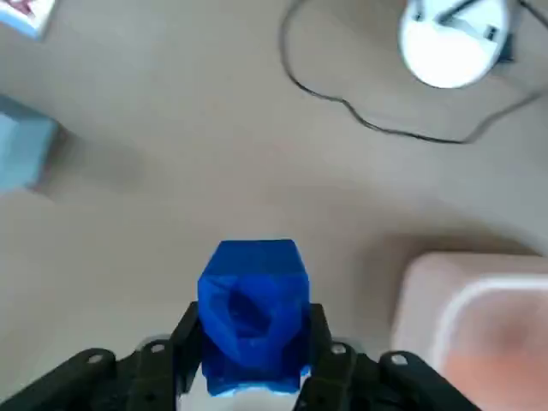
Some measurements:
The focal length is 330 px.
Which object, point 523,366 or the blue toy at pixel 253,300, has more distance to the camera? point 523,366
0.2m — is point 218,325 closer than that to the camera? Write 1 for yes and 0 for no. 1
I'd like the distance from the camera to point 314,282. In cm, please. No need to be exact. around 52cm
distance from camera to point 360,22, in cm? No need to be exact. around 43cm
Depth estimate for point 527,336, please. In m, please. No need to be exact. around 0.58m
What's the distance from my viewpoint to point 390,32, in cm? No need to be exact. around 44cm
